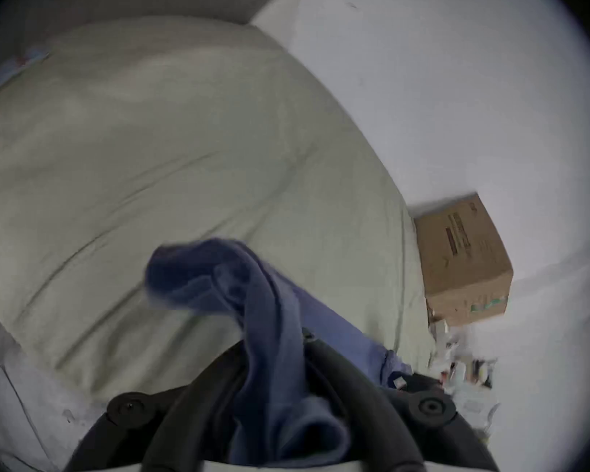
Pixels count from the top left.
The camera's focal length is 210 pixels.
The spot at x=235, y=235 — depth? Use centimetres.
22.4 cm
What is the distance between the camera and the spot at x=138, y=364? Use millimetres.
111 mm
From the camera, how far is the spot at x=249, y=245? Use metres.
0.234 m
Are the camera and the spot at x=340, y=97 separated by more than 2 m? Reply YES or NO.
NO
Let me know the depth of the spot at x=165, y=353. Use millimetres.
131 mm
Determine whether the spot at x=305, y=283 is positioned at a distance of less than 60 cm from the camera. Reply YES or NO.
YES
